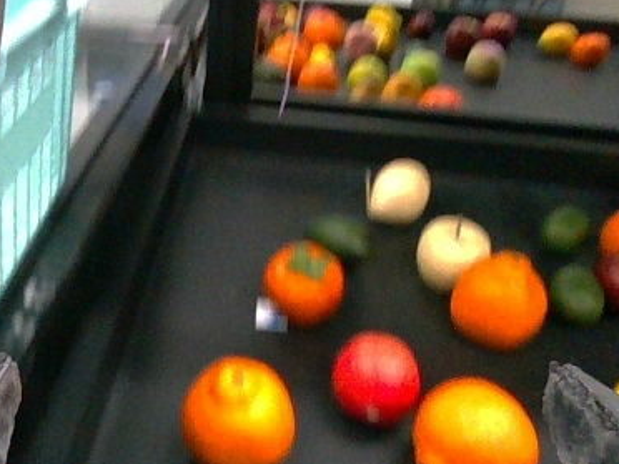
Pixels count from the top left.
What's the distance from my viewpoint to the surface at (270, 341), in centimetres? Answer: About 67.2 centimetres.
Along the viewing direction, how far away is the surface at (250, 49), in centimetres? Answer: Looks like 91.8 centimetres.
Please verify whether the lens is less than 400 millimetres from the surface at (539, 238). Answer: No
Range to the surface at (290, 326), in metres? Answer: 0.698 metres.
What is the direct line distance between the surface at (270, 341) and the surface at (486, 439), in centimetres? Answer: Roughly 24.1 centimetres in a straight line.
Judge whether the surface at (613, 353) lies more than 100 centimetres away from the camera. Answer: No
